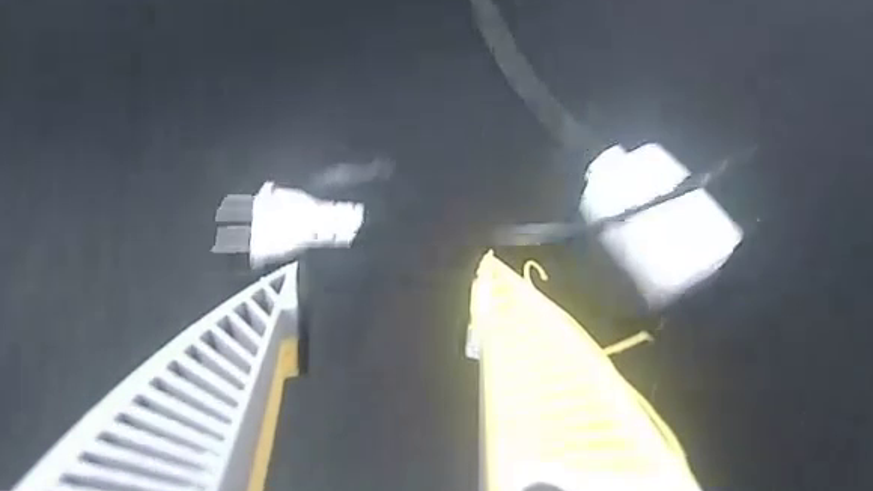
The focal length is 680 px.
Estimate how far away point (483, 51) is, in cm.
33.1
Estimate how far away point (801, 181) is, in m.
0.280
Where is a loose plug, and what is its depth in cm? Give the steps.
Position in the image: (291, 222)
Opposite edges: (217, 214), (349, 245)
Size in pixels = √((349 − 217)² + (245 − 214)²) = 136 px
True size ≈ 5.9 cm
Distance from the camera = focal length × true size / size in pixels = 680 × 5.9 / 136 = 29.5 cm
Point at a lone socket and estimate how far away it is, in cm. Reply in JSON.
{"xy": [660, 219], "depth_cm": 27.5}
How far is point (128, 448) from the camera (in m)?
0.087
